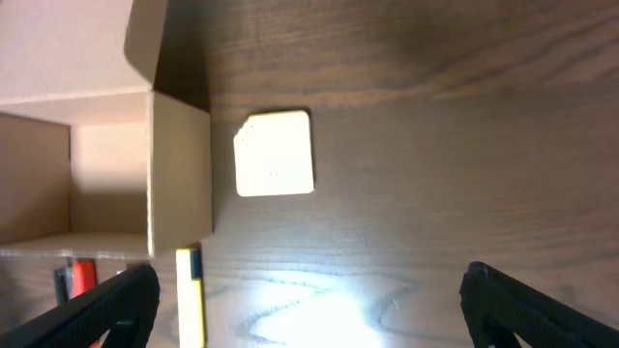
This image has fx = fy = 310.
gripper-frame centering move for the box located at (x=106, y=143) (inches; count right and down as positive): -9.3, 2.0
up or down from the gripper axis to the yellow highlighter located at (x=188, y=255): down
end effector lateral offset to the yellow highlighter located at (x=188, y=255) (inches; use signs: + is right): -5.0
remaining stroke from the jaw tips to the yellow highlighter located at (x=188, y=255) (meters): 0.192
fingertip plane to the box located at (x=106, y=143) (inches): 10.8
